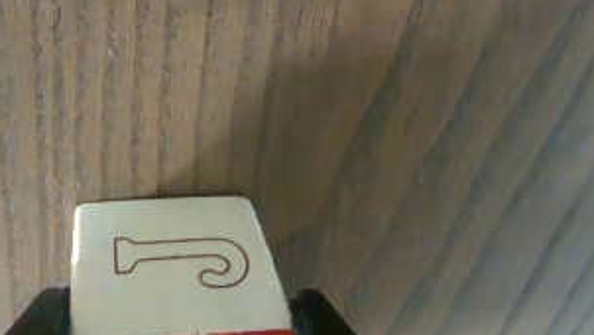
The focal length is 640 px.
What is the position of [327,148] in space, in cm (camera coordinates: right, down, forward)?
(0.5, -0.3, 11.0)

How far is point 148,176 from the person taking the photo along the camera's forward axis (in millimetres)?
103

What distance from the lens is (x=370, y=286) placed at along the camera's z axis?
0.14 m

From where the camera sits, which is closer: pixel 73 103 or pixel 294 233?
pixel 73 103

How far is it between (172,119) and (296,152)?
0.02 metres

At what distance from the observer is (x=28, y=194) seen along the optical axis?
98 millimetres

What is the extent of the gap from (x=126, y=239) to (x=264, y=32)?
0.04 m

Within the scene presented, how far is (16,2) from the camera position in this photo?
3.08 inches

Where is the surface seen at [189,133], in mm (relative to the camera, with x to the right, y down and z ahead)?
(-17, -5, 100)

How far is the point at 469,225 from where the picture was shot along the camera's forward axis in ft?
0.43

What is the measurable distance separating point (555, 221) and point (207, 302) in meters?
0.08

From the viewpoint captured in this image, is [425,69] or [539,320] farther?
[539,320]

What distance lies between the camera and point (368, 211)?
122 mm

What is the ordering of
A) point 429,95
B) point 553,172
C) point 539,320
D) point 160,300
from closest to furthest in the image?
point 160,300, point 429,95, point 553,172, point 539,320

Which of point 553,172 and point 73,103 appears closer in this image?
point 73,103

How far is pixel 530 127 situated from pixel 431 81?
0.02m

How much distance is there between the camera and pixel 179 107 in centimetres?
9.6

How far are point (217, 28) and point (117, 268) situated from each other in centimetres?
3.7

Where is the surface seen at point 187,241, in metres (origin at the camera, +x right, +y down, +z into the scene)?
(-0.017, 0.011, 0.096)

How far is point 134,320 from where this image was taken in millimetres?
83

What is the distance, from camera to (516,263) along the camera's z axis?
0.14 metres

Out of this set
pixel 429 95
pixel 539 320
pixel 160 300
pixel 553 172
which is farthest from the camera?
pixel 539 320
